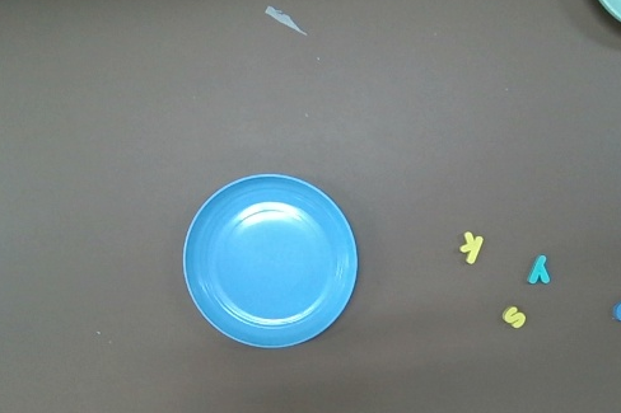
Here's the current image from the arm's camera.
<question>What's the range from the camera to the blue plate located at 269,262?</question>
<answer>Around 0.574 m</answer>
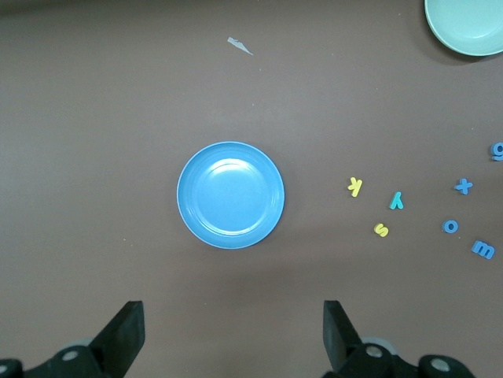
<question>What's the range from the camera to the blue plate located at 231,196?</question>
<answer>Around 0.574 m</answer>
